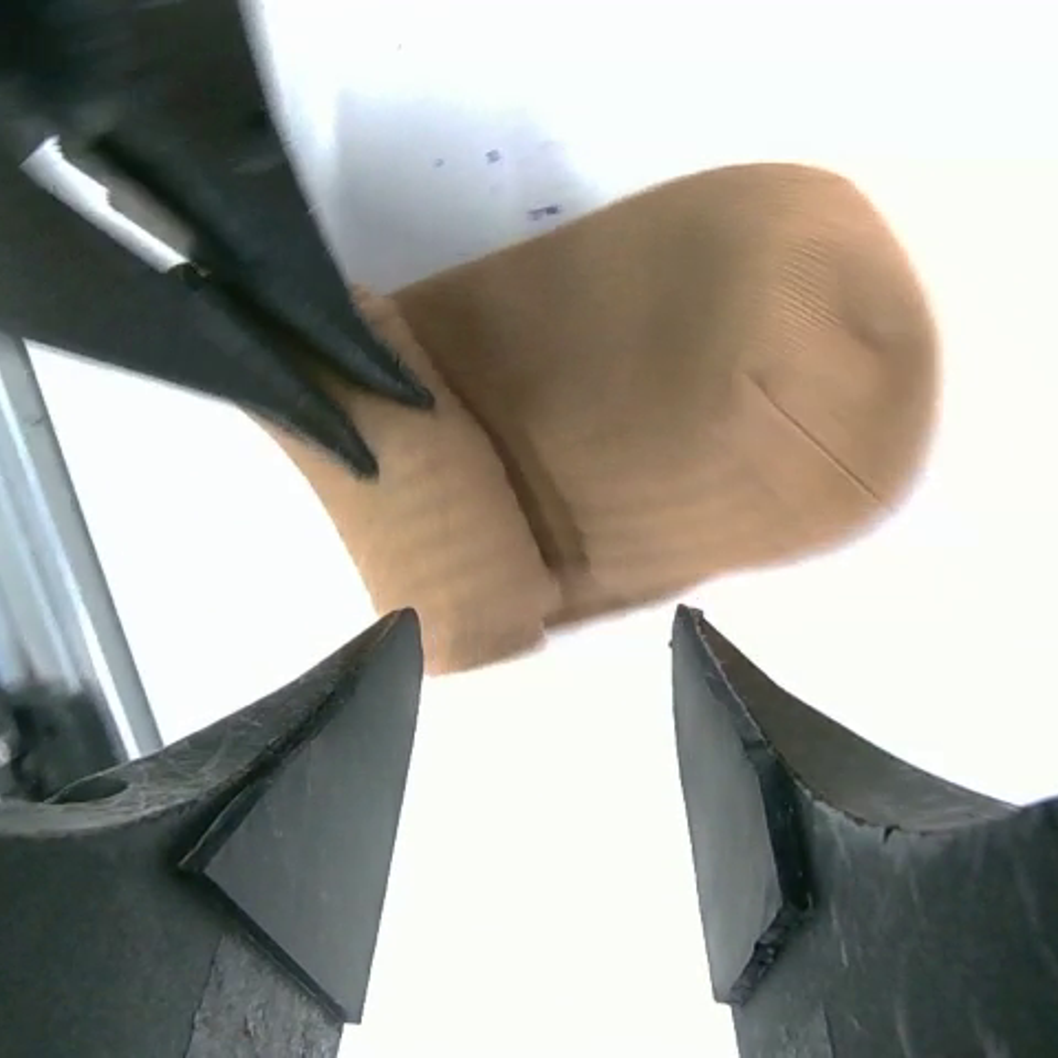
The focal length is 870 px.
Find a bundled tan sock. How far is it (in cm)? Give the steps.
Pixel: (684, 384)
Opposite edges: (331, 516), (924, 301)
Apparent size = √((924 − 331)² + (516 − 301)²) = 631 px
True size ≈ 12.2 cm
Distance = focal length × true size ÷ apparent size = 870 × 12.2 ÷ 631 = 16.8 cm
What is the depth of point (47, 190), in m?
0.092
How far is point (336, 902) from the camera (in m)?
0.100
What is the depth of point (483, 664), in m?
0.176
